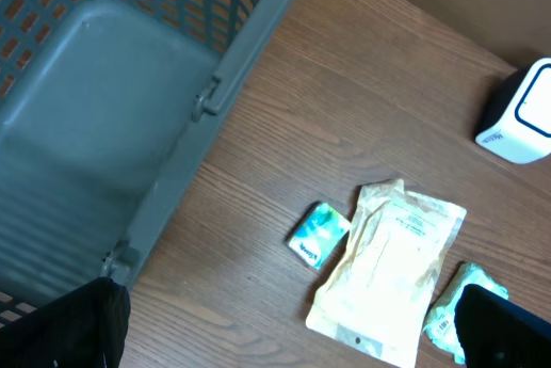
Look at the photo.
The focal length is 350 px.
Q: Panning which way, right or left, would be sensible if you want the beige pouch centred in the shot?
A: Right
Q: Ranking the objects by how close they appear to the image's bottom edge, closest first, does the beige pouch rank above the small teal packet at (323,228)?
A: Yes
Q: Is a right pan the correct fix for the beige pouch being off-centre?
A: Yes
